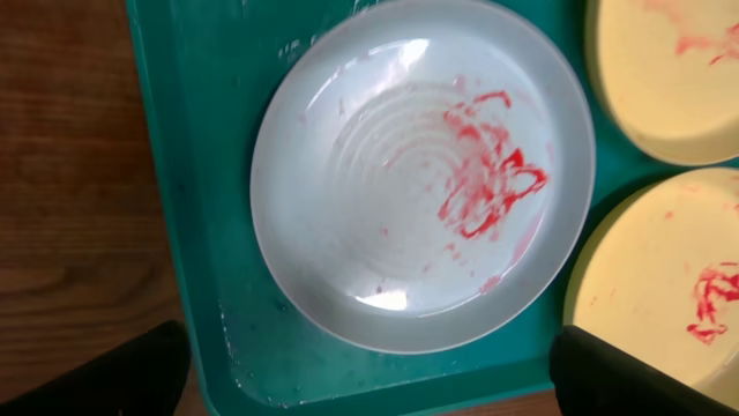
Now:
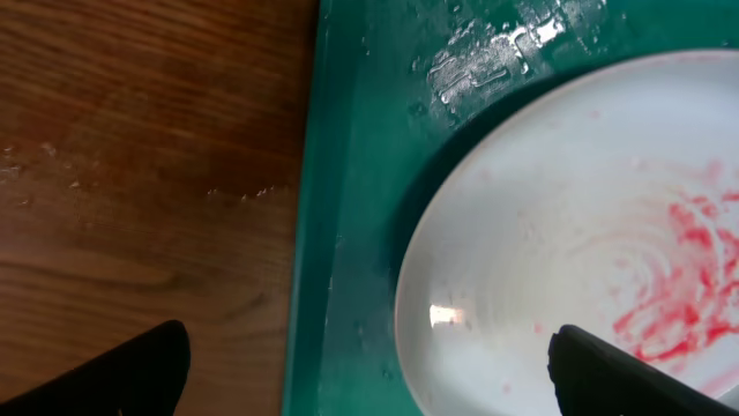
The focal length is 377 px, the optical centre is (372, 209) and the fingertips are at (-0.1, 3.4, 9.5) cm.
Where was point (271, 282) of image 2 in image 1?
[159, 252]
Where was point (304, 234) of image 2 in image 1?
[168, 197]
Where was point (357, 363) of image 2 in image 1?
[251, 303]
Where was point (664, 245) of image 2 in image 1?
[449, 144]
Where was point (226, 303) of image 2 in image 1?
[124, 283]
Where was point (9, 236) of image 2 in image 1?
out of view
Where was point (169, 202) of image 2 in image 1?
[44, 204]
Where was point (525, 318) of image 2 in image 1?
[372, 228]
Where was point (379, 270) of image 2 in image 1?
[244, 219]
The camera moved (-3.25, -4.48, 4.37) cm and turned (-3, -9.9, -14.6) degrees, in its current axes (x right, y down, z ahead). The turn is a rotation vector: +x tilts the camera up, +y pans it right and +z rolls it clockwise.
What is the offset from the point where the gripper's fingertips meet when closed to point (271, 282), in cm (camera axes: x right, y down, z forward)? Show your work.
Same point in image 1: (159, 252)
Lens distortion: small
Corrected for the turn = (159, 252) rotated by (3, 9.9, 14.6) degrees = (236, 187)
Parallax in y = 187 - 282 = -95 px
Pixels from centre = 187 - 209 = -22 px
Depth = (focal length * move down - pixels from centre * move ahead) / parallax = (377 * (-4.48) - (-22) * 4.37) / (-95) = (-1688.96 - (-96.14)) / (-95) = -1592.82 / (-95) = 16.8 cm
Right of the camera = (x - centre x) * depth / focal length = (271 - 372) * 16.8 / 377 = -4.5 cm
Down from the camera = (y - centre y) * depth / focal length = (282 - 209) * 16.8 / 377 = 3.3 cm
Offset = (right, down, depth) - fingertips = (-4.5, 3.3, 16.8) - (-0.1, 3.4, 9.5) = (-4.4, -0.1, 7.3) cm
Is that point where the fingertips would close? no
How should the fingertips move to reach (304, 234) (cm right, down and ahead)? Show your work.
Same point in image 1: (168, 197)
Lens distortion: small
Corrected for the turn = (168, 197) rotated by (3, 9.9, 14.6) degrees = (255, 139)
Parallax in y = 139 - 234 = -95 px
Pixels from centre = 139 - 209 = -70 px
Depth = (focal length * move down - pixels from centre * move ahead) / parallax = (377 * (-4.48) - (-70) * 4.37) / (-95) = (-1688.96 - (-305.9)) / (-95) = -1383.06 / (-95) = 14.6 cm
Right of the camera = (x - centre x) * depth / focal length = (304 - 372) * 14.6 / 377 = -2.6 cm
Down from the camera = (y - centre y) * depth / focal length = (234 - 209) * 14.6 / 377 = 1.0 cm
Offset = (right, down, depth) - fingertips = (-2.6, 1.0, 14.6) - (-0.1, 3.4, 9.5) = (-2.5, -2.4, 5.1) cm
Is that point where the fingertips would close? no
